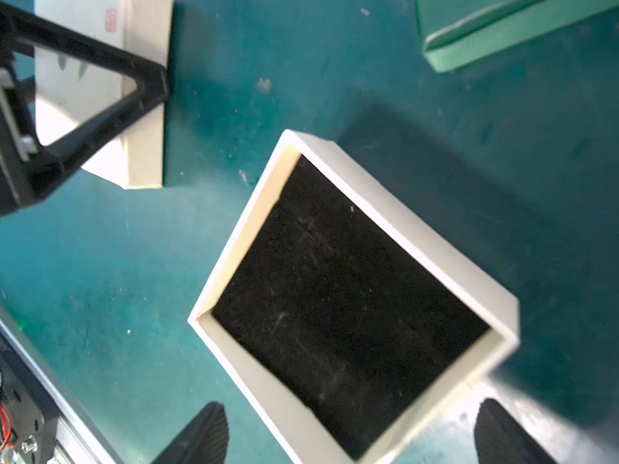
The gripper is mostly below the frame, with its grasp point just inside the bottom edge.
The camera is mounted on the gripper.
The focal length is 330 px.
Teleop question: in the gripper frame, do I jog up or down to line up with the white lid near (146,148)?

Up

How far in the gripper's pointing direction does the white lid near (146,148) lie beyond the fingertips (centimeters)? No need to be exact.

~11 cm

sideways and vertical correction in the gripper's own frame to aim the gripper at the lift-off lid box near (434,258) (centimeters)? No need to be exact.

Right: 3 cm, then up: 4 cm

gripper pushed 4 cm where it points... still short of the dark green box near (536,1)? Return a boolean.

False

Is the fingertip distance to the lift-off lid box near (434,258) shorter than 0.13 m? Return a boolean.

True

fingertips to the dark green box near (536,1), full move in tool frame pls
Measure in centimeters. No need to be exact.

Right: 4 cm, then up: 10 cm, then forward: 2 cm

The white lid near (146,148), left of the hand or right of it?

Left

